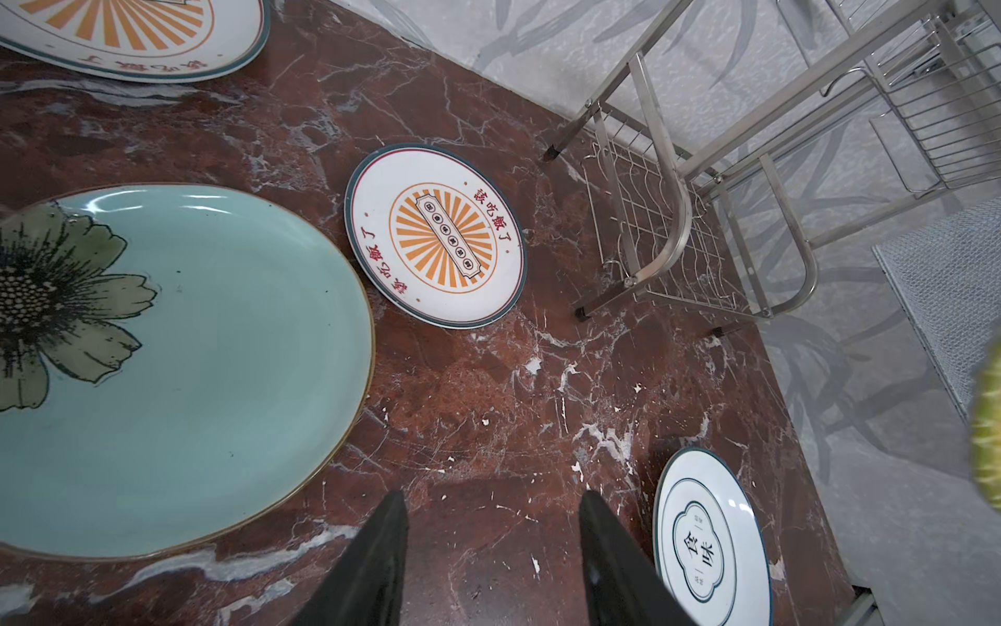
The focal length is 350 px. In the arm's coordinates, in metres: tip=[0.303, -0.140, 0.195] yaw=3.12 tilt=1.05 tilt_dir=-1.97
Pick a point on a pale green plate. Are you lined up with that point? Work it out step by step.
Pale green plate: pixel (217, 352)
Where the gripper would land if lowered straight down: (351, 506)
Error right in the picture ≈ -0.096 m
Error up in the picture ≈ 0.078 m
Picture right, in the arm's axes = (cos(yaw), sin(yaw)) = (cos(3.12), sin(3.12)) = (-1.000, 0.022)
Picture up, in the arm's axes = (-sin(yaw), cos(yaw)) = (-0.022, -1.000)
Move = error right × picture right + error up × picture up = -0.096 × (-1.000, 0.022) + 0.078 × (-0.022, -1.000) = (0.094, -0.080) m
Goal = tip + move = (0.303, -0.140) + (0.094, -0.080) = (0.397, -0.220) m
Distance to move = √(0.094² + (-0.080)²) = 0.123 m
Lined up (within 0.02 m)? 0.123 ≥ 0.02, so no
